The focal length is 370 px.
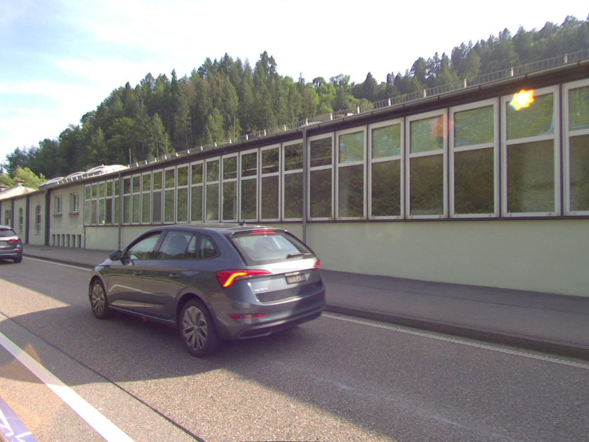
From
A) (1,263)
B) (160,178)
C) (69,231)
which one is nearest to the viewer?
(1,263)

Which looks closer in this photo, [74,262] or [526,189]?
[526,189]

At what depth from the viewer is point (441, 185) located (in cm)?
828

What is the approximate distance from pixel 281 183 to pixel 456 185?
5112 millimetres

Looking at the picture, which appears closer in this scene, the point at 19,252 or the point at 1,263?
the point at 19,252

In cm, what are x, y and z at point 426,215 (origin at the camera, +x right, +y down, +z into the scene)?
(301, -12, 848)

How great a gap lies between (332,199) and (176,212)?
25.7 ft

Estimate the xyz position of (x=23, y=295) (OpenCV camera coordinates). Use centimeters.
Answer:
(-566, 151, 752)

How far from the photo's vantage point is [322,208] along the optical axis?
11694 mm

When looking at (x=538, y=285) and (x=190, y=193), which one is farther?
(x=190, y=193)

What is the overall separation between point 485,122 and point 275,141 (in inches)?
236

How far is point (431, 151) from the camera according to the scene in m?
8.37

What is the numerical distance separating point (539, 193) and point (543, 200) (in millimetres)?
147

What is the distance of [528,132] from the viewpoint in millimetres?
7235

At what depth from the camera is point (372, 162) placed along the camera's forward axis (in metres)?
9.25

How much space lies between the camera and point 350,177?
1041cm

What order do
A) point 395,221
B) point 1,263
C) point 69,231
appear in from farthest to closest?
point 69,231 → point 1,263 → point 395,221

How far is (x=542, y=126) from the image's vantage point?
7.12 m

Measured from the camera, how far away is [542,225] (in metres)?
7.10

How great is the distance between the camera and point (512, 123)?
7.47m

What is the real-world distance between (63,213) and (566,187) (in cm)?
2690

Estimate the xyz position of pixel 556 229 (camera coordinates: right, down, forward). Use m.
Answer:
(4.85, 0.15, 6.95)

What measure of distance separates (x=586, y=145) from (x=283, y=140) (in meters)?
7.33
